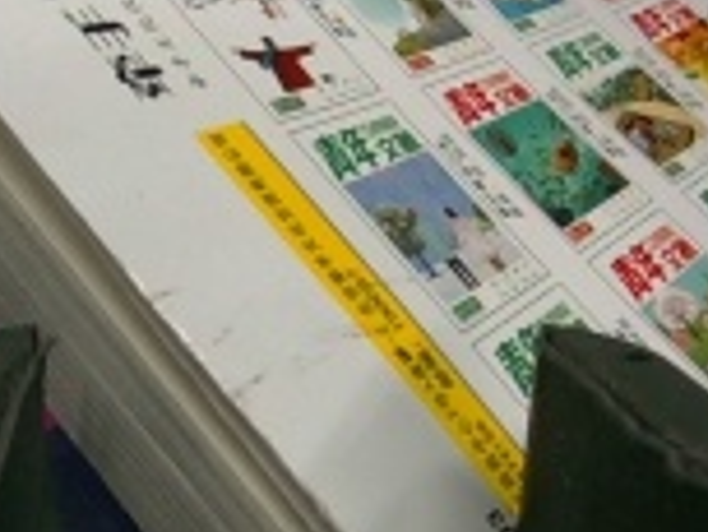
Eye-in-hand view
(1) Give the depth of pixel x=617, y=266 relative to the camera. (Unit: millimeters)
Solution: 155 millimeters
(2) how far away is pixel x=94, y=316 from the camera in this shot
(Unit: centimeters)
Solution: 11.1 centimeters
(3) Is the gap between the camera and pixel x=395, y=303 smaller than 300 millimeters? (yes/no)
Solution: Yes
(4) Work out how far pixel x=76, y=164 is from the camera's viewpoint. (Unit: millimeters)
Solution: 116 millimeters
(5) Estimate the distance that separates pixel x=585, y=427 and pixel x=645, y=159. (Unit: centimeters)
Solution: 9.9 centimeters
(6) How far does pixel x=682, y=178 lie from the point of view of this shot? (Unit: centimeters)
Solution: 17.9 centimeters
